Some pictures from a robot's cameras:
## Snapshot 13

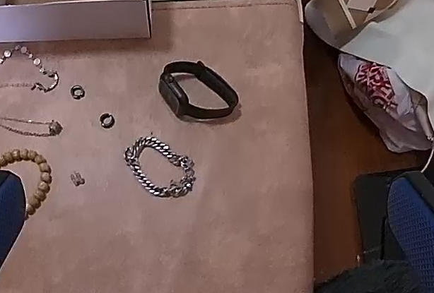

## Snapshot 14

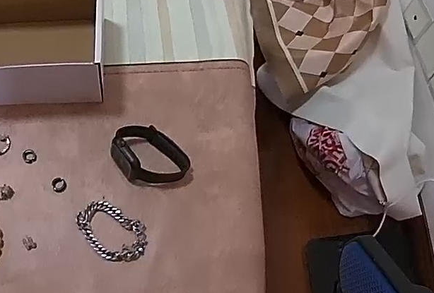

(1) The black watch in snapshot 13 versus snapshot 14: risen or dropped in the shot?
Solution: risen
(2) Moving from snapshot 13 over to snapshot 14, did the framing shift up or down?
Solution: up
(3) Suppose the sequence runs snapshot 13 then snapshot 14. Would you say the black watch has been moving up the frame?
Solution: no
